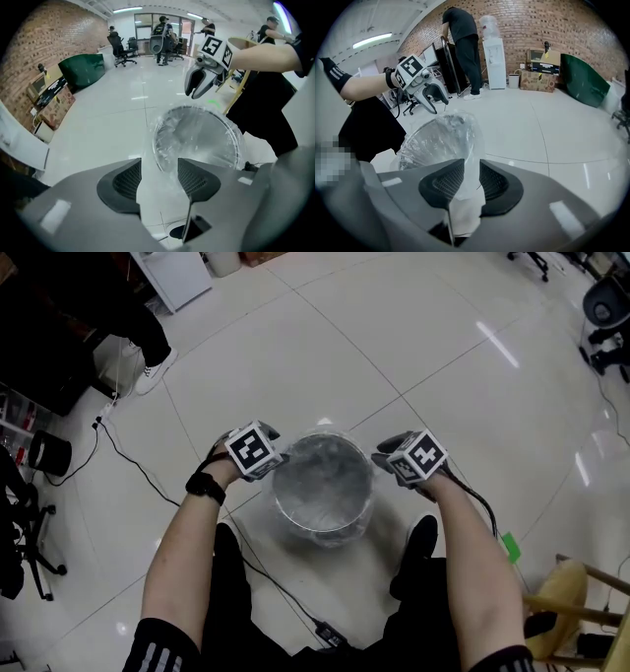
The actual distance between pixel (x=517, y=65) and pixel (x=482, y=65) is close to seventy-three centimetres.
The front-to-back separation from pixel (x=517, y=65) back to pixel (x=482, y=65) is twenty-five centimetres.
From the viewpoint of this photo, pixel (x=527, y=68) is one hundred six centimetres away.
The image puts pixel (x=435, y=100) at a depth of one hundred fifty-one centimetres.
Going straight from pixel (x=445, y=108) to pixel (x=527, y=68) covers one hundred seventy-two centimetres.
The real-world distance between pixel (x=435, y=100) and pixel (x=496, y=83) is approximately one hundred thirty-one centimetres.
